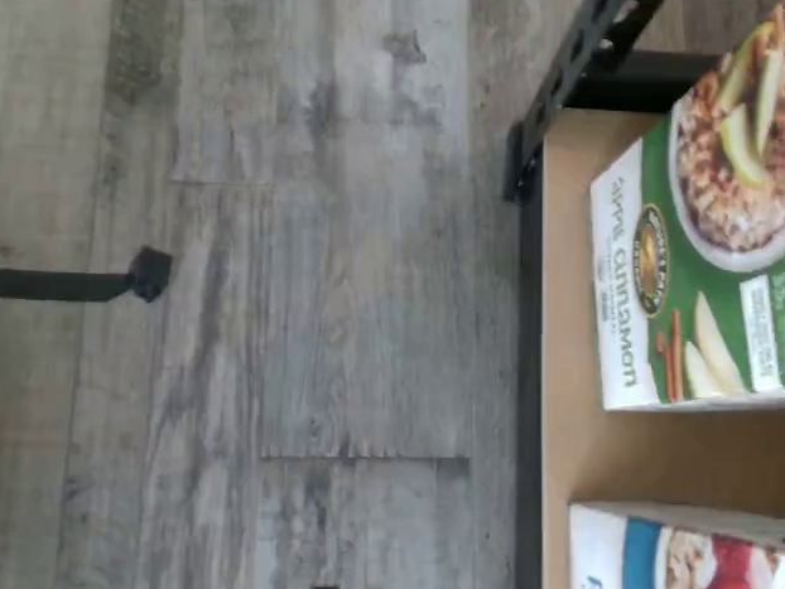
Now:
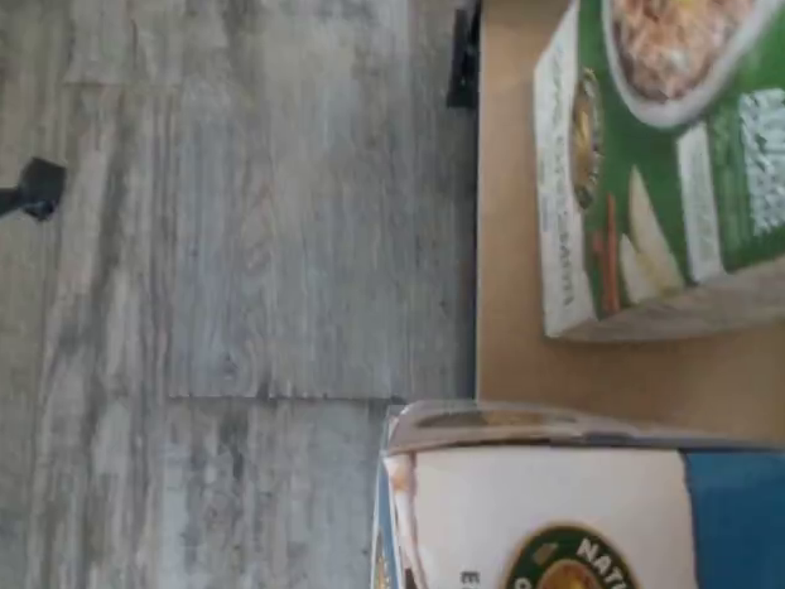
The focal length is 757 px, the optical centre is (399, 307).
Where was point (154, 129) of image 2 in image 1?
[249, 220]
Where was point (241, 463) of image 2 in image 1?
[324, 515]
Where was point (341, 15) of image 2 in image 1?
[411, 123]
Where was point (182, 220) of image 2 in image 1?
[273, 299]
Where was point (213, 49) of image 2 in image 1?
[301, 153]
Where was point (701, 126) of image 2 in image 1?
[762, 278]
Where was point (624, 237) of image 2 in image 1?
[689, 344]
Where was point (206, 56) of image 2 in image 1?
[293, 157]
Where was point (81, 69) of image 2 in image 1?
[184, 169]
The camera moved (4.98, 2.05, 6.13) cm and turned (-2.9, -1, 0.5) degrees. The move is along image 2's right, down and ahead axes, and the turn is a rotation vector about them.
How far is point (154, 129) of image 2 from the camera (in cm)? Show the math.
Match in image 1: (249, 220)
Lens distortion: small
Corrected for the turn = (249, 220) rotated by (2.9, 1, -0.5) degrees = (261, 183)
Parallax in x = 261 - 154 = 107 px
Pixels from centre = 261 - 399 = -138 px
Depth = (focal length * move right - pixels from centre * move ahead) / parallax = (757 * 4.98 - (-138) * 6.13) / 107 = (3769.86 - (-845.94)) / 107 = 4615.8 / 107 = 43.1 cm
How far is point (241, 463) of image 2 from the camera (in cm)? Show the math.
Match in image 1: (324, 515)
Lens distortion: small
Corrected for the turn = (324, 515) rotated by (2.9, 1, -0.5) degrees = (340, 475)
Parallax in x = 340 - 241 = 99 px
Pixels from centre = 340 - 399 = -59 px
Depth = (focal length * move right - pixels from centre * move ahead) / parallax = (757 * 4.98 - (-59) * 6.13) / 99 = (3769.86 - (-361.67)) / 99 = 4131.53 / 99 = 41.7 cm
